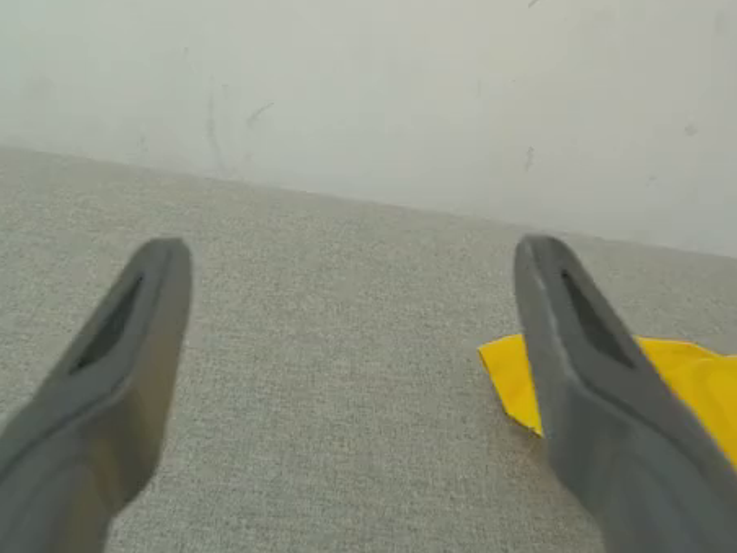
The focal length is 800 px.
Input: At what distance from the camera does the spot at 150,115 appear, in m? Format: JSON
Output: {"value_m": 0.639}
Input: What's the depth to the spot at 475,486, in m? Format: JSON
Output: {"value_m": 0.299}
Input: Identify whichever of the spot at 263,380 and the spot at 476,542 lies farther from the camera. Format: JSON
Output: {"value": "spot at 263,380"}
